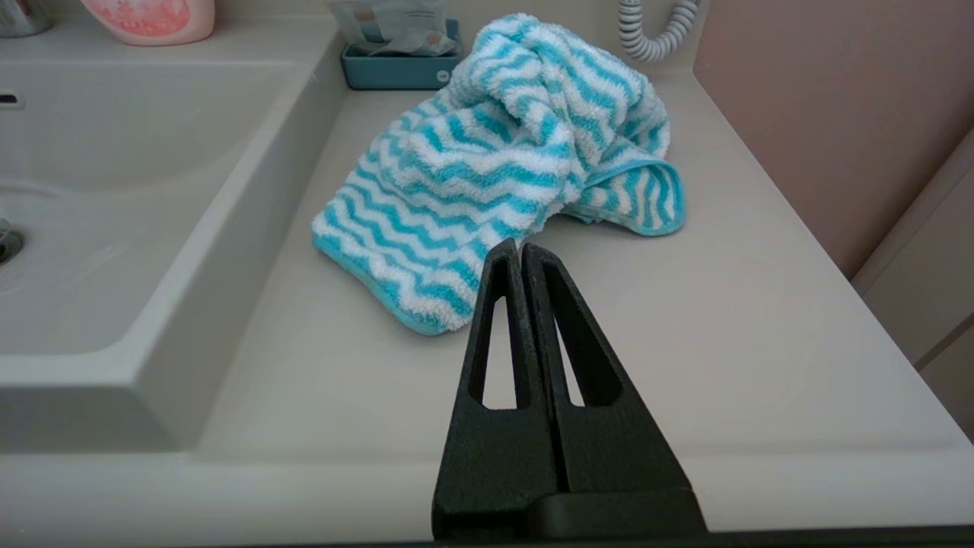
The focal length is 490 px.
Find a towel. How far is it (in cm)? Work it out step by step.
Location: (533, 143)
Edge pixels: (396, 317), (636, 72)
Apparent span = √((636 − 396)² + (317 − 72)²) = 343 px
Actual span ≈ 20.8 cm
Distance = focal length × actual span / apparent span = 490 × 20.8 / 343 = 29.7 cm
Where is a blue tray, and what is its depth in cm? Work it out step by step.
Location: (374, 73)
Edge pixels: (346, 78), (462, 49)
Apparent span = √((462 − 346)² + (78 − 49)²) = 120 px
Actual span ≈ 11.1 cm
Distance = focal length × actual span / apparent span = 490 × 11.1 / 120 = 45.3 cm
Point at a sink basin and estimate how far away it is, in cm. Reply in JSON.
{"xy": [160, 141], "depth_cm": 42.7}
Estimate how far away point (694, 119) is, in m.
0.44
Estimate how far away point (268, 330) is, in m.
0.28
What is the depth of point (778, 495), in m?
0.22
